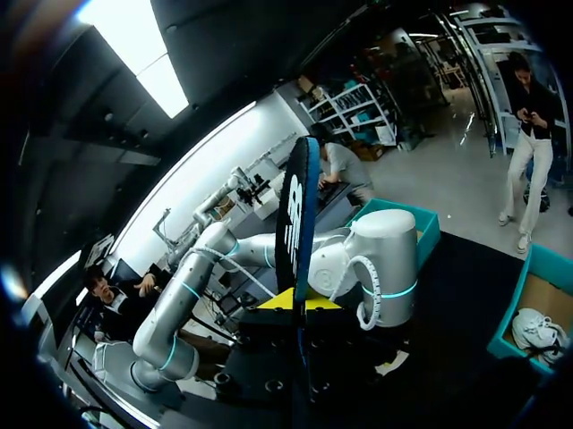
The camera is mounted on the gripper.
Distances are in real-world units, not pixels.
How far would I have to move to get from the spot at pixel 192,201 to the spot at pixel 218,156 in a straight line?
Roughly 126.5 cm in a straight line.
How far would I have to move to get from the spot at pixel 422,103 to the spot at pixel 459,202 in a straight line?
Roughly 430.4 cm in a straight line.
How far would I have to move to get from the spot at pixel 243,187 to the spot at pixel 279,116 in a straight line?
Roughly 368.3 cm in a straight line.
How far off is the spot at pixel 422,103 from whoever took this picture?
Maybe 375.2 cm.
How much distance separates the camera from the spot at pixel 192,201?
The camera is 409.4 cm from the spot at pixel 192,201.
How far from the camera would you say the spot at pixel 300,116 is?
450.4 cm from the camera.
